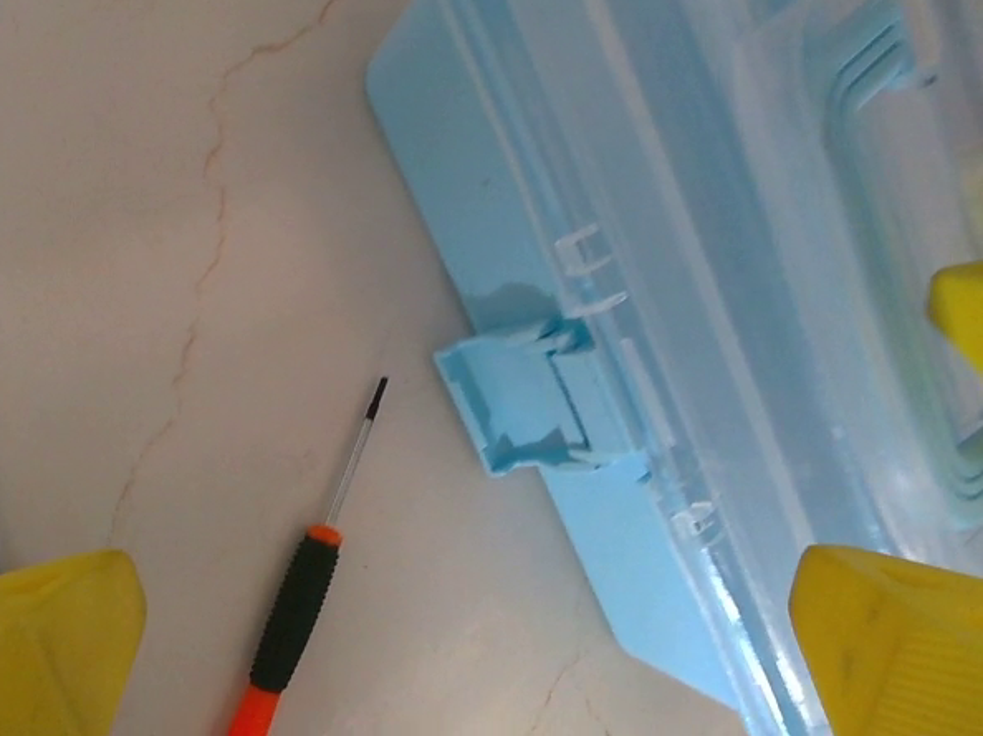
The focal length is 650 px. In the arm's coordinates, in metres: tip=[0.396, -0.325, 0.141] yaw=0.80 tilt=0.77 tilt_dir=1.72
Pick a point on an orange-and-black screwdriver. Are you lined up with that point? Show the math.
Orange-and-black screwdriver: pixel (297, 597)
Going straight down, the gripper lands at: (269, 505)
Error right in the image ≈ 0.007 m
Error up in the image ≈ -0.026 m
Image right, in the arm's axes = (cos(yaw), sin(yaw)) = (cos(0.80), sin(0.80)) = (0.697, 0.717)
Image up, in the arm's axes = (-sin(yaw), cos(yaw)) = (-0.717, 0.697)
Move = error right × image right + error up × image up = 0.007 × (0.697, 0.717) + (-0.026) × (-0.717, 0.697) = (0.024, -0.013) m
Goal = tip + move = (0.396, -0.325) + (0.024, -0.013) = (0.420, -0.338) m
Distance to move = √(0.024² + (-0.013)²) = 0.027 m
Lined up (within 0.02 m)? 0.027 ≥ 0.02, so no
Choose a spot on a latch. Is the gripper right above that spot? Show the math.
Latch: pixel (540, 412)
Going straight down, the gripper lands at: (269, 505)
Error right in the image ≈ 0.063 m
Error up in the image ≈ 0.027 m
Image right, in the arm's axes = (cos(yaw), sin(yaw)) = (cos(0.80), sin(0.80)) = (0.697, 0.717)
Image up, in the arm's axes = (-sin(yaw), cos(yaw)) = (-0.717, 0.697)
Move = error right × image right + error up × image up = 0.063 × (0.697, 0.717) + 0.027 × (-0.717, 0.697) = (0.025, 0.064) m
Goal = tip + move = (0.396, -0.325) + (0.025, 0.064) = (0.421, -0.261) m
Distance to move = √(0.025² + 0.064²) = 0.069 m
Lined up (within 0.02 m)? 0.069 ≥ 0.02, so no
